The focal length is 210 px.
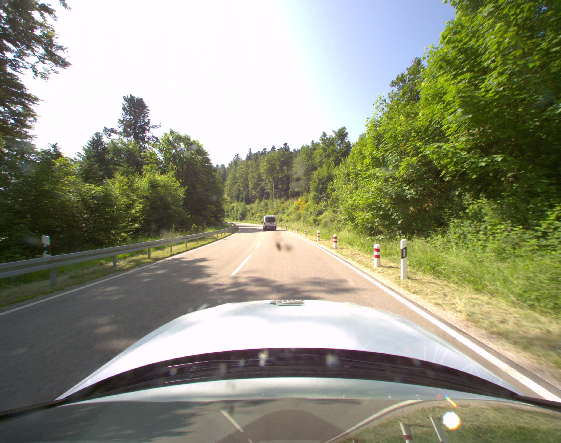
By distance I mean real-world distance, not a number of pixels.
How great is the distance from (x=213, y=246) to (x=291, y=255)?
654 cm

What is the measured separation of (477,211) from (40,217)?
18311mm

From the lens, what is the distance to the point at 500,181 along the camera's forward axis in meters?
7.14

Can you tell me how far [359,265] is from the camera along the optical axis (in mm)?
7086

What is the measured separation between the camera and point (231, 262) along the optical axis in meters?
8.02

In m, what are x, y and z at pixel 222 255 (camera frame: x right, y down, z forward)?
(-2.96, 1.64, 9.98)

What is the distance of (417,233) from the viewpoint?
9.02 metres

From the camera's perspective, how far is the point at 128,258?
10.2m

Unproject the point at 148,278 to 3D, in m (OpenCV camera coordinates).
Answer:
(-3.84, 1.63, 5.92)

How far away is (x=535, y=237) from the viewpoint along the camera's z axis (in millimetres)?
5270

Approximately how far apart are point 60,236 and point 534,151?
18702mm

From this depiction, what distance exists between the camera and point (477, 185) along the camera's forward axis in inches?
307

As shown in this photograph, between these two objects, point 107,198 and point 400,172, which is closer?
point 400,172

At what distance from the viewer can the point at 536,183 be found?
5.74 meters

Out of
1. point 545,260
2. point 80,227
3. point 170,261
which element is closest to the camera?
point 545,260

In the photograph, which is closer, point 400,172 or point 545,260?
point 545,260

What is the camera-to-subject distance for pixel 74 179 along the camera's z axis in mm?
12975

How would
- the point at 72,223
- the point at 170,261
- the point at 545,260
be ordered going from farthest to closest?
the point at 72,223 → the point at 170,261 → the point at 545,260

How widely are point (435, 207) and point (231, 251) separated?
32.0 feet

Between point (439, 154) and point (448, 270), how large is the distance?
3339mm

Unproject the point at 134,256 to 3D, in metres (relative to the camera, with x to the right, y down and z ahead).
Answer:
(-7.76, 1.85, 10.85)

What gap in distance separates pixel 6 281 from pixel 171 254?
517cm
